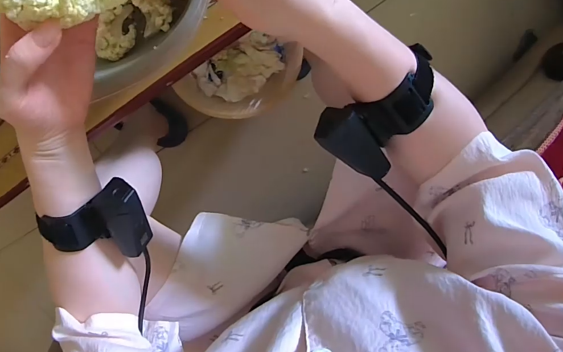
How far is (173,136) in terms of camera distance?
0.748 meters

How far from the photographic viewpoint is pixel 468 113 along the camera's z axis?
0.267 m

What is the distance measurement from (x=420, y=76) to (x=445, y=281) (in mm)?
150

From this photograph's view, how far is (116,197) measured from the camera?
241 mm

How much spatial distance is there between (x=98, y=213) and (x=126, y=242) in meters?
0.036

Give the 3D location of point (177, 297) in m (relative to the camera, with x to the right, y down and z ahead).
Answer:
(-0.113, 0.147, 0.382)

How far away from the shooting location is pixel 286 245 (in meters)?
0.461

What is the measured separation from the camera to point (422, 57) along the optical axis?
24.9 cm

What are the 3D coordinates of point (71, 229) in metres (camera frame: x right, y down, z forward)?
(-0.163, 0.049, 0.243)

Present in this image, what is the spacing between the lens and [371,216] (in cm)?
40.7

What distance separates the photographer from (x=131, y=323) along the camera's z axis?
1.016ft

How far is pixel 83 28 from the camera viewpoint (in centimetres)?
20.2

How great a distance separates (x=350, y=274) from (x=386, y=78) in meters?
0.168

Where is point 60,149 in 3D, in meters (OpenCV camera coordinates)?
(-0.162, -0.015, 0.220)

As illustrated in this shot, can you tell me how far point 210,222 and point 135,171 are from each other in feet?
0.454

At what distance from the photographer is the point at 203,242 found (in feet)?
1.445
